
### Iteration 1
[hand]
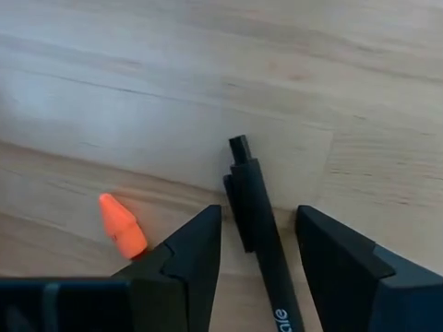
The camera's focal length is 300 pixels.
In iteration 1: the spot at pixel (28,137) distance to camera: 11 cm

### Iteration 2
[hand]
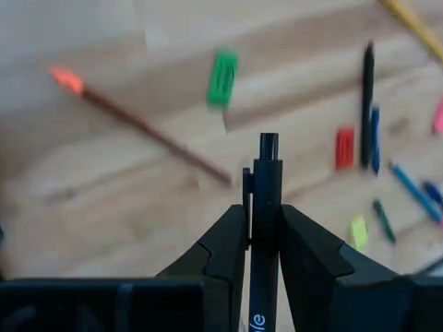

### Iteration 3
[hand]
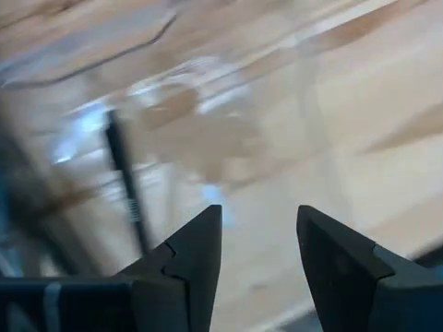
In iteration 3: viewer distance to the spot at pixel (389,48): 24 cm
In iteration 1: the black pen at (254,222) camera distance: 10 cm
